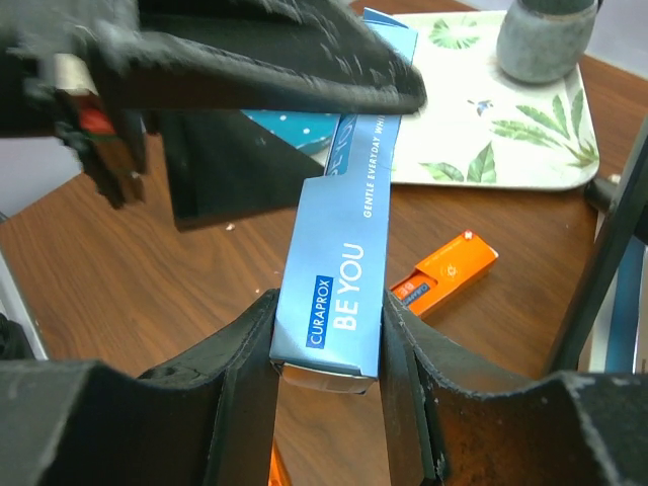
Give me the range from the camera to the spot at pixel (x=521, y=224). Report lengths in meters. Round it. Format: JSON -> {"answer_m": 0.39}
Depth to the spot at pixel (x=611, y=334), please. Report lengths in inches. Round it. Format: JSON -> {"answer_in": 12}
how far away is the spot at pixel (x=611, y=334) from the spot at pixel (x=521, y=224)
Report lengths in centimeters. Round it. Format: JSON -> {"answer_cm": 13}
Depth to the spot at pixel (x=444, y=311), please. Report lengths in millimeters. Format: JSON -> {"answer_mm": 360}
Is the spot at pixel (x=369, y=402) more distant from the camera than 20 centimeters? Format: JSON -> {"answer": true}
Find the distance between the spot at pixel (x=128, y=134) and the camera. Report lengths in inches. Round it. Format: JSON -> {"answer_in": 4}
